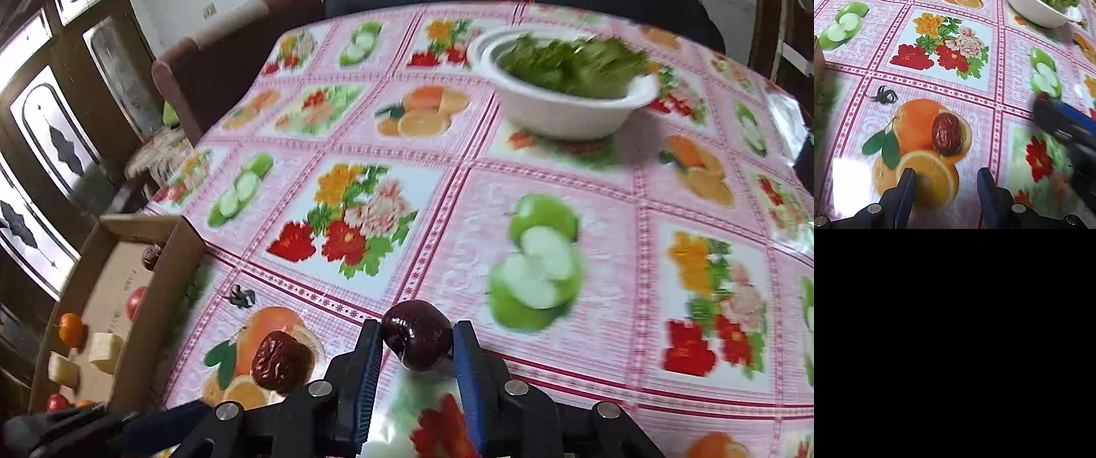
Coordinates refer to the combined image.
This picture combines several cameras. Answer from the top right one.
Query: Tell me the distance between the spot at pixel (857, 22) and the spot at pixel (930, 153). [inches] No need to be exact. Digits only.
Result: 7
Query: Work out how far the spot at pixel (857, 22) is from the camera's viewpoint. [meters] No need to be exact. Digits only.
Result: 0.18
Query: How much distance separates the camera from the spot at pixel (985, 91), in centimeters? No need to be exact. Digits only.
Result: 17
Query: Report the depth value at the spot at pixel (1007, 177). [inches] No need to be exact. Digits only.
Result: 6
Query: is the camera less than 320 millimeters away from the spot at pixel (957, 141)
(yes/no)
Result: Yes
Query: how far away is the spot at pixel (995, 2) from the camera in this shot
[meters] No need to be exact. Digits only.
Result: 0.25
